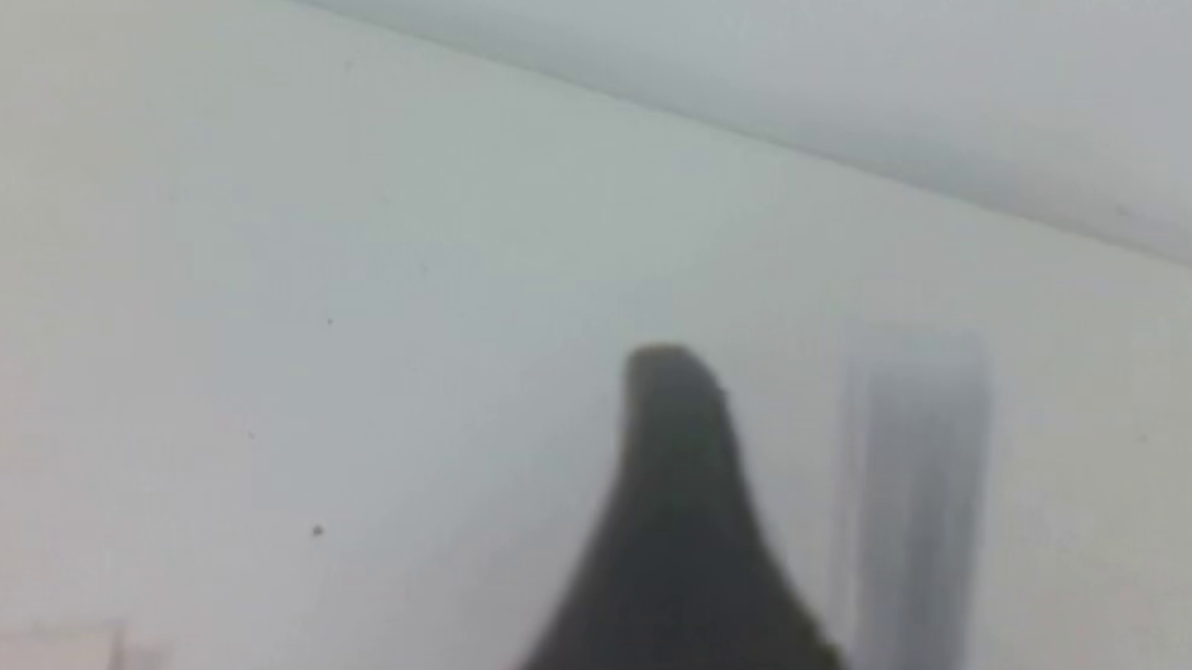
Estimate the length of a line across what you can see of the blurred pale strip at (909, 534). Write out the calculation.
True span ~ 3.2 cm
Edge pixels: (841, 530), (978, 539)
Span in pixels = sqrt((978 - 841)**2 + (539 - 530)**2) = 137 px
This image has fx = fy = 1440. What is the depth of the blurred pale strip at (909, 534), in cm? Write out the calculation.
Distance from the camera = focal length * true span / span in pixels = 1440 * 3.2 / 137 = 33.6 cm
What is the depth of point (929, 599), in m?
0.335
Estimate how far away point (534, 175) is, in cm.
51.2
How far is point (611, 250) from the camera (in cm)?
46.9
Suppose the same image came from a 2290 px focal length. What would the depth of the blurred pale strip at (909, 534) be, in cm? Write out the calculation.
Distance from the camera = focal length * true span / span in pixels = 2290 * 3.2 / 137 = 53.5 cm
